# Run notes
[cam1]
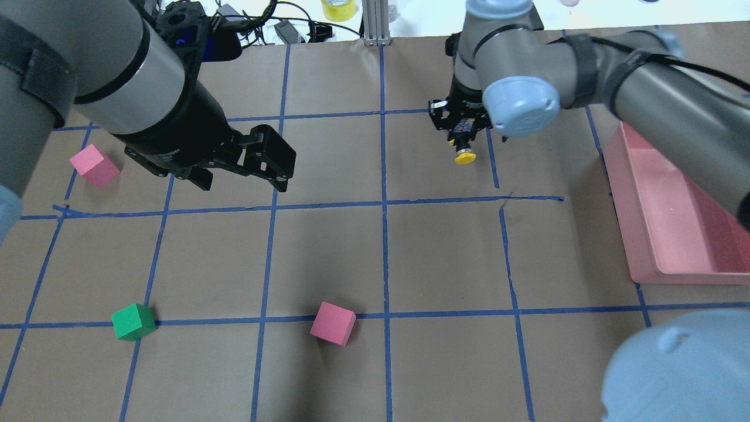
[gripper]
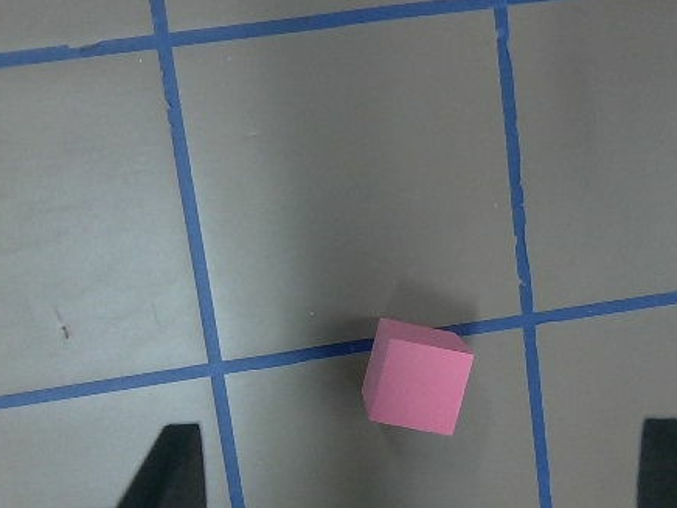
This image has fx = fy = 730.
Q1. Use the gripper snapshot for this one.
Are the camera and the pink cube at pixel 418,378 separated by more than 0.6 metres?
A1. no

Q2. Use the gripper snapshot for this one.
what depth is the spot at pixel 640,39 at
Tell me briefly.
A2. 0.522 metres from the camera.

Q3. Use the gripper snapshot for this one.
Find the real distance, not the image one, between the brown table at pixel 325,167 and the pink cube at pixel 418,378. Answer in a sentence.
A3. It comes to 0.162 metres.

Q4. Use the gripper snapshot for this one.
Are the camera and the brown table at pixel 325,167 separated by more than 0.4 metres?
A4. yes

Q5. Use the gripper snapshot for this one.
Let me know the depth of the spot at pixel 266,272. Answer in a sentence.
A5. It's about 0.528 metres away.

